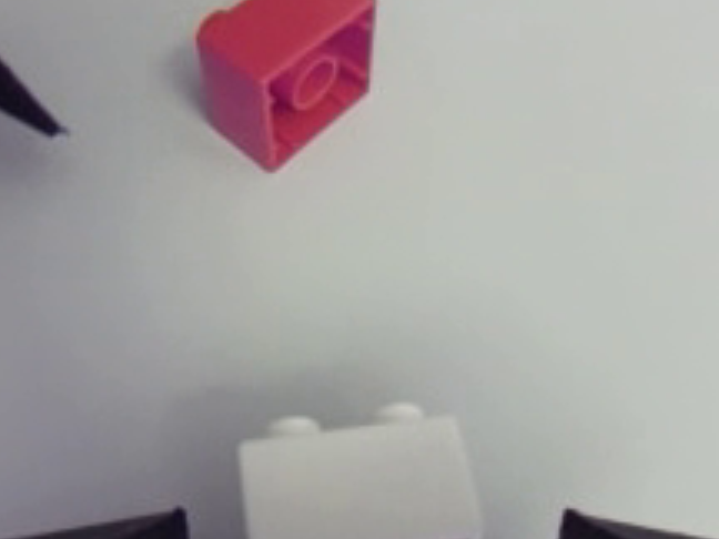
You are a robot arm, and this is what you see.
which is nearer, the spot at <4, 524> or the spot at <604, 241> spot at <4, 524>
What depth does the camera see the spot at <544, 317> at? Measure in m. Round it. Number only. 0.15
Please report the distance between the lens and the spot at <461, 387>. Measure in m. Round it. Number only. 0.14
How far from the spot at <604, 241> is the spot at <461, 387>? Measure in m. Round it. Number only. 0.05
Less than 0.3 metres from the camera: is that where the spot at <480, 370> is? Yes
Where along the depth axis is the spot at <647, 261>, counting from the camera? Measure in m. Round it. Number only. 0.16
